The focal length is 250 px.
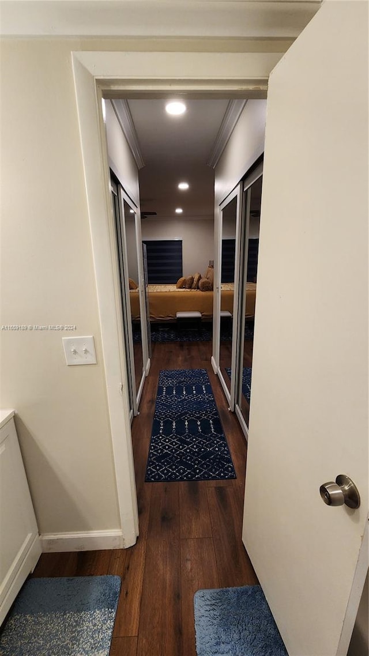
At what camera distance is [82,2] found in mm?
761

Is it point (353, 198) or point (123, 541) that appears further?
point (123, 541)

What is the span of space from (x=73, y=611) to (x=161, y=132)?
3308 mm

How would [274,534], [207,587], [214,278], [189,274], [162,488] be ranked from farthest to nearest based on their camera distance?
[189,274] > [214,278] > [162,488] > [207,587] > [274,534]

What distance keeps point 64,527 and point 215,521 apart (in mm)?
849

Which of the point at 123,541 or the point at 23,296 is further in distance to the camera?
the point at 123,541

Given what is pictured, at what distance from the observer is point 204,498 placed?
5.44ft

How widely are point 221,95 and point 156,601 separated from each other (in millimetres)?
2181

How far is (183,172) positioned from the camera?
3572 mm

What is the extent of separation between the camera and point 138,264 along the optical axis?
2992 mm

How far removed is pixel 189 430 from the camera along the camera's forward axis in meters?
2.29

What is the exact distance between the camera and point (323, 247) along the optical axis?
0.64 metres

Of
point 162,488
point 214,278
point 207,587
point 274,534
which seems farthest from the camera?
point 214,278

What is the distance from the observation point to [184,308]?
17.1 ft

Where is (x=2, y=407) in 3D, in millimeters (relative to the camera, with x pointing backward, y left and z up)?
(-1156, 838, -364)

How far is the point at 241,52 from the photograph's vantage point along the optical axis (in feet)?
2.91

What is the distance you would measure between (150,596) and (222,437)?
1186mm

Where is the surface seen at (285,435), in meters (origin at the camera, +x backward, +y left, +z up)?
(-0.87, -0.35, -0.37)

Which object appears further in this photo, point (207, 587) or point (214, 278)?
point (214, 278)

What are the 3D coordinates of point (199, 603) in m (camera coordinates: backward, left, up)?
(-1.14, -0.07, -1.24)

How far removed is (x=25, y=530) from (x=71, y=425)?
0.56m

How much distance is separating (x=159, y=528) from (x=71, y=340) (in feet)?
4.06

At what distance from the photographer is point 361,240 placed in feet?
1.73
